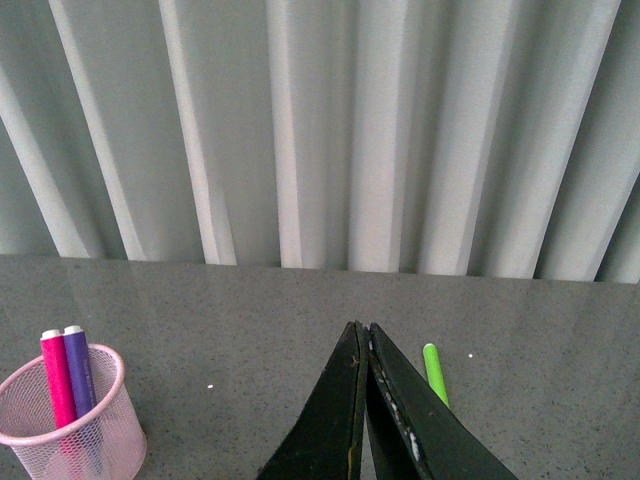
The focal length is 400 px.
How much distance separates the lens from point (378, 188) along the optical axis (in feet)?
1.816

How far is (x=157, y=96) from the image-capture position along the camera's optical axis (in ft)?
1.785

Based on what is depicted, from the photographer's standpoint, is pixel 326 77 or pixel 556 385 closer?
pixel 556 385

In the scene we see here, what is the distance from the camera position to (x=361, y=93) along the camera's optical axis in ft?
1.655

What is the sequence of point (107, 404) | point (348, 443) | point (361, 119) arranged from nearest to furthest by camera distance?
1. point (348, 443)
2. point (107, 404)
3. point (361, 119)

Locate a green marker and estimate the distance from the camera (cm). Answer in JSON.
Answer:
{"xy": [435, 373], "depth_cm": 42.0}

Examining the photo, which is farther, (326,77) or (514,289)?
(514,289)

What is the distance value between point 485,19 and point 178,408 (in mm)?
526

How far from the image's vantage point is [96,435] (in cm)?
28.5

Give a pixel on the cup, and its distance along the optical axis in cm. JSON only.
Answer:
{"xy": [70, 425], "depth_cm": 26.2}

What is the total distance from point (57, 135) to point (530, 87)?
64.8cm

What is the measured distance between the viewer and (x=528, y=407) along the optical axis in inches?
15.55

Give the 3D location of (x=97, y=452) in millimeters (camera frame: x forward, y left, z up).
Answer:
(291, 165, -154)

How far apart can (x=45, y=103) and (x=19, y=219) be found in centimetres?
23.2

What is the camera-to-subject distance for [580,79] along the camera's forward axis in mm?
450

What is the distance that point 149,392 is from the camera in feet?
1.366

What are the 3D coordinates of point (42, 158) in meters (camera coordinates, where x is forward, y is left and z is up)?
(0.554, 0.391, 0.121)

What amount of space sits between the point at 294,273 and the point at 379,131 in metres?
0.244

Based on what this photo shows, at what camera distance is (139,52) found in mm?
506
